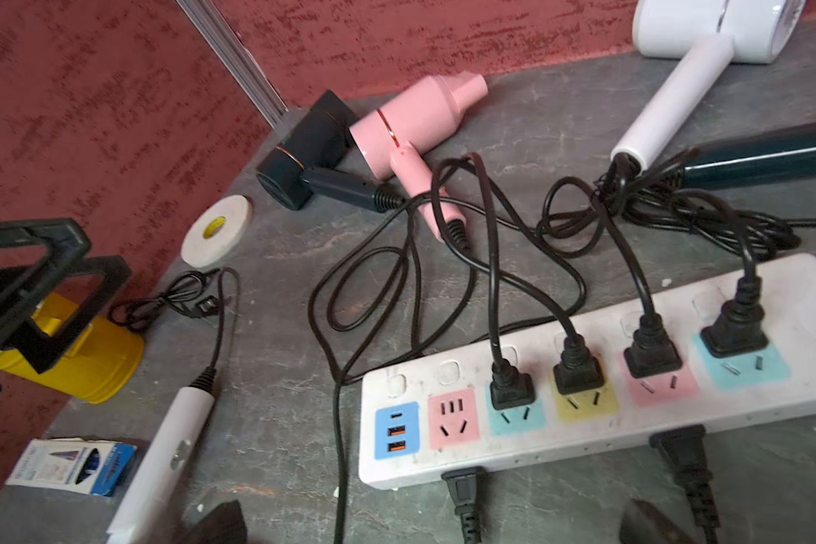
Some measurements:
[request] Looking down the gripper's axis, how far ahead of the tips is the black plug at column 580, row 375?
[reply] Close to 4.7 inches.
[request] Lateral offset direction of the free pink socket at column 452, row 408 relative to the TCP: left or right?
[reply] For the free pink socket at column 452, row 408, it's right.
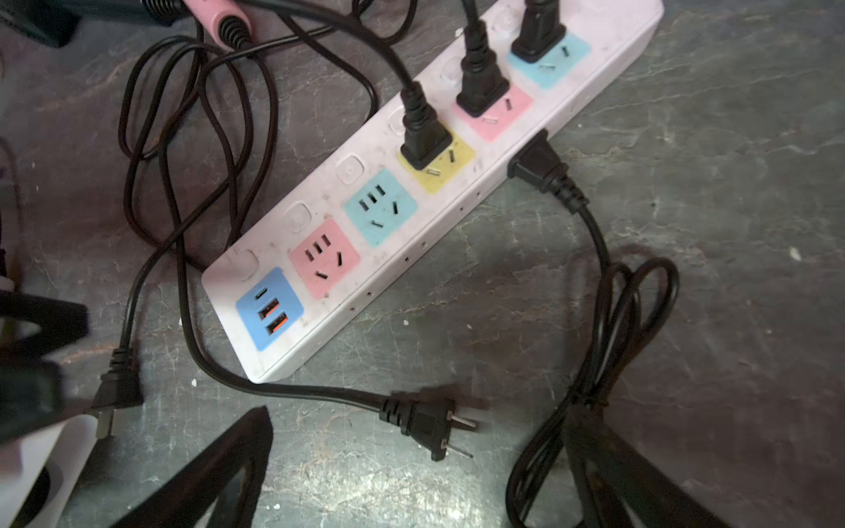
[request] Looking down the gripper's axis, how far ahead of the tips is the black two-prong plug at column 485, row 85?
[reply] Close to 4.6 inches.
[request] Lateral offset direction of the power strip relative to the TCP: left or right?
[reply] For the power strip, it's left.
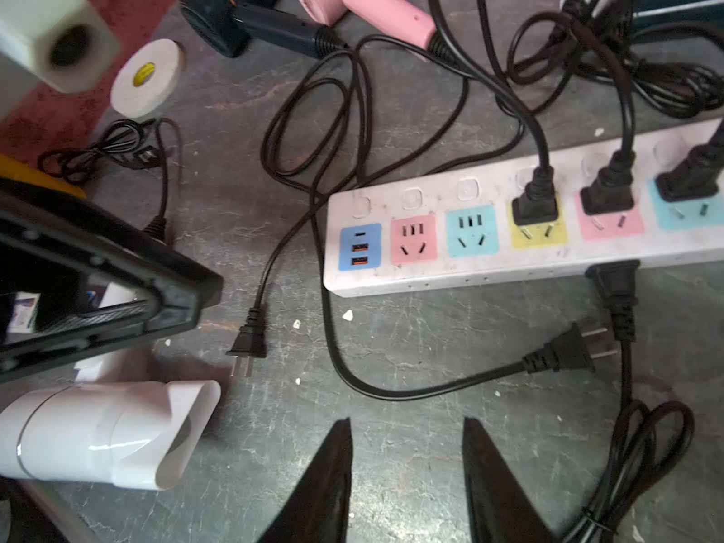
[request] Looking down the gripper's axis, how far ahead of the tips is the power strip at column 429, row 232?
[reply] Close to 5.6 inches.
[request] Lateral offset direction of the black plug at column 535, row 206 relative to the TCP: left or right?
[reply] For the black plug at column 535, row 206, it's right.
